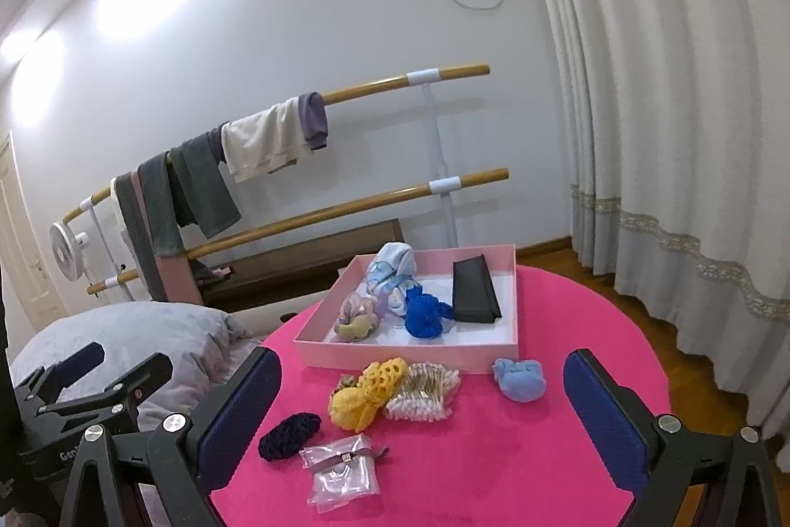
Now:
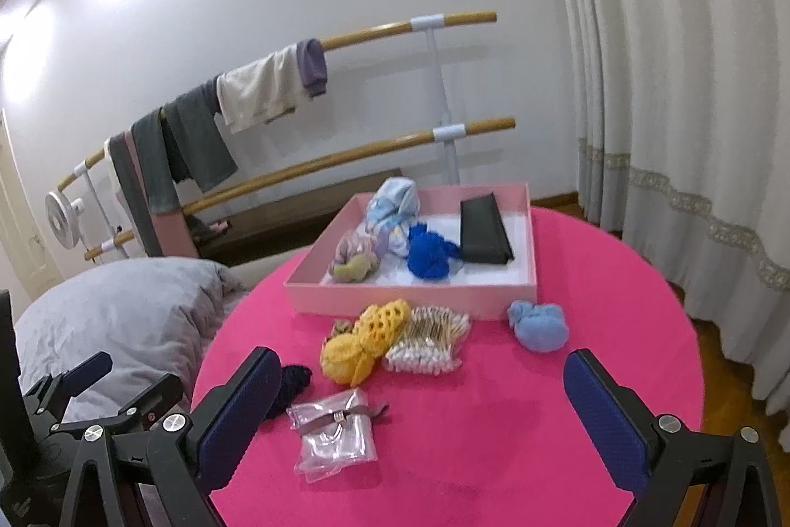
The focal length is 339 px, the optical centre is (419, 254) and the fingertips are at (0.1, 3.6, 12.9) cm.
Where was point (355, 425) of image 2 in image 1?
[360, 465]
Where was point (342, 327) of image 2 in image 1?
[347, 382]
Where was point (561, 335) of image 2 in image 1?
[539, 388]
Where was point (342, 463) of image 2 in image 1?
[349, 496]
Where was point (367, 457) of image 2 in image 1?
[371, 491]
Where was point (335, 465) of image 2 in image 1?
[343, 498]
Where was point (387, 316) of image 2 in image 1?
[387, 372]
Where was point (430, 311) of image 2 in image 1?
[425, 367]
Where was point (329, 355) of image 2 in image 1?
[336, 405]
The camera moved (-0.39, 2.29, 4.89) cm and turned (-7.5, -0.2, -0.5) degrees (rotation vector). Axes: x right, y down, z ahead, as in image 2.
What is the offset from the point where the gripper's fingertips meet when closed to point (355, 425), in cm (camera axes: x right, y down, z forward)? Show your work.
Match in image 1: (360, 465)
Lens distortion: too large to triangulate
Depth by eye ≈ 25.1 cm
Right of the camera ≈ -5.3 cm
Down from the camera ≈ 14.2 cm
Offset = (right, down, depth) − fingertips = (-5.3, 14.2, 25.1) − (0.1, 3.6, 12.9) = (-5.4, 10.6, 12.2) cm
Would closing now pinch that exact spot? no
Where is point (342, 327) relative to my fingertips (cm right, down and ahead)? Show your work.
Match in image 1: (347, 382)
Lens distortion: small
With the camera's turn undone = (347, 382) rotated by (7.5, 0.2, 0.5) degrees = (350, 333)
Parallax in x = 350 − 342 = 8 px, too small to triangulate
Depth by eye ≈ 32.4 cm
Right of the camera ≈ -7.7 cm
Down from the camera ≈ 7.2 cm
Offset = (right, down, depth) − fingertips = (-7.7, 7.2, 32.4) − (0.1, 3.6, 12.9) = (-7.8, 3.6, 19.5) cm
Would closing now pinch that exact spot? no
